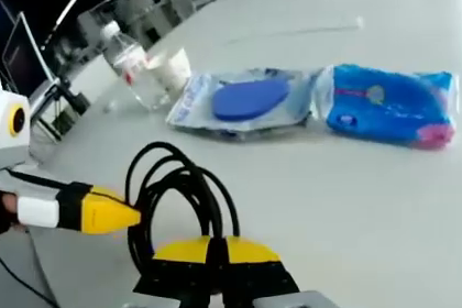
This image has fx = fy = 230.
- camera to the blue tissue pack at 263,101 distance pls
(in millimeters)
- 270 millimeters.
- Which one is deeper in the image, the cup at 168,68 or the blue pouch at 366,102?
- The cup.
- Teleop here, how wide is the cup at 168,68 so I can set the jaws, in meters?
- 0.058 meters.
